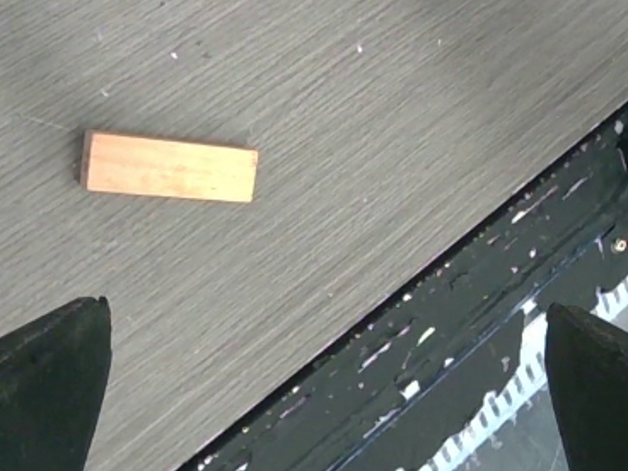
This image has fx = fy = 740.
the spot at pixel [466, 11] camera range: 39 cm
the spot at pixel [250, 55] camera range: 34 cm
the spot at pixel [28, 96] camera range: 30 cm
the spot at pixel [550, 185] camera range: 45 cm
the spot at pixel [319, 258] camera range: 39 cm
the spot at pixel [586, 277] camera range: 48 cm
